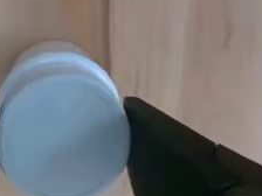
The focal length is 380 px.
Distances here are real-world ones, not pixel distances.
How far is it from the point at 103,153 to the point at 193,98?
0.091m

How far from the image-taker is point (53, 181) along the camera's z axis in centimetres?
9.7

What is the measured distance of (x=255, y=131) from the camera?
191 millimetres

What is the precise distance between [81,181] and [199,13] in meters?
0.103

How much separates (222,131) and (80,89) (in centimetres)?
10.9

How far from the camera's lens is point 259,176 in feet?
0.243

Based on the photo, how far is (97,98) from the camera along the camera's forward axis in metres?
0.095

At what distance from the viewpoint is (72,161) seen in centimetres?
9.7

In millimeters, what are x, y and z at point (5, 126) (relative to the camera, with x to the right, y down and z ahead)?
(-31, 7, 91)

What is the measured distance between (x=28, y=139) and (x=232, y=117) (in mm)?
116

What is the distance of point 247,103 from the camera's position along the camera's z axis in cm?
18.7

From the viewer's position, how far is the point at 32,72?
0.095m

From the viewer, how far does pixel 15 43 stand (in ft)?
0.526

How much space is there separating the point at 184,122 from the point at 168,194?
0.099 metres

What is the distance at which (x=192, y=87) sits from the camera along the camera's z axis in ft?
0.593

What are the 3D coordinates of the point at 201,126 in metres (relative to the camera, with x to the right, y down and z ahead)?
(0.030, 0.012, 0.186)

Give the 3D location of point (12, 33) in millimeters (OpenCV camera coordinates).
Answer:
(-51, -28, 159)

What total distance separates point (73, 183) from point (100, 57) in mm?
81
